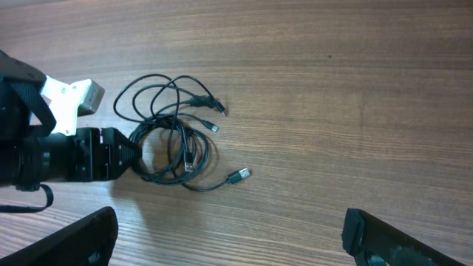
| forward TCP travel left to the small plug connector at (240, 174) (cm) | 21.4 |
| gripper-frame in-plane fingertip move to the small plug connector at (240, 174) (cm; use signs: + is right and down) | 0.8, 12.5 |
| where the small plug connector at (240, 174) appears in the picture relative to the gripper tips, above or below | above |
